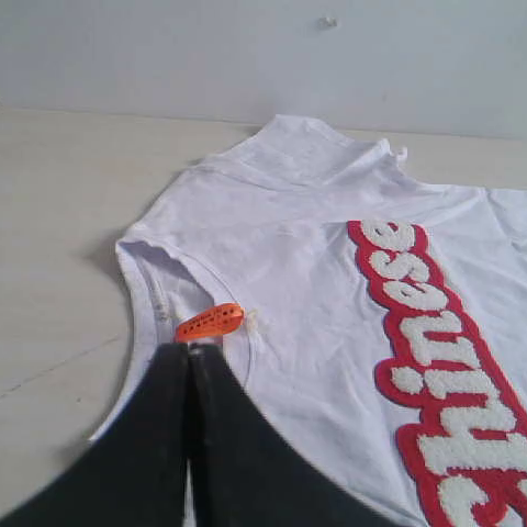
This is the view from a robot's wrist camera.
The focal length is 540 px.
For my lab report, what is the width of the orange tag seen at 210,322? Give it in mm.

18 mm

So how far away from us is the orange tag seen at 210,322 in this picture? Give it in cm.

35.5 cm

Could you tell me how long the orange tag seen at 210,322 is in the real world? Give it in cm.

4.9 cm

